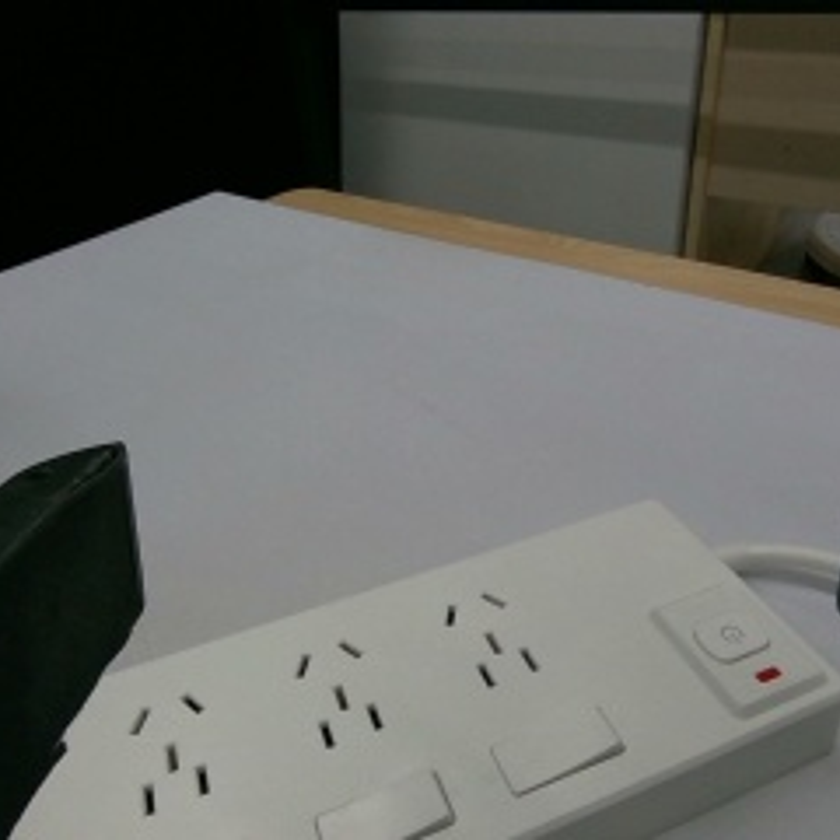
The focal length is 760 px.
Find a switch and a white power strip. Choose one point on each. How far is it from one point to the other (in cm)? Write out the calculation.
Switch: pixel (568, 740), depth ≈ 18.2 cm
White power strip: pixel (561, 691), depth ≈ 19.4 cm
Gap across the image ≈ 0.7 cm
Depth gap = 19.4 - 18.2 = 1.2 cm
Distance = sqrt(gap across the image^2 + depth gap^2) = sqrt(0.7^2 + 1.2^2) = 1.4 cm
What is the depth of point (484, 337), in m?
0.411
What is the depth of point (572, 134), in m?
1.493
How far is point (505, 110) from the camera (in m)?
1.533
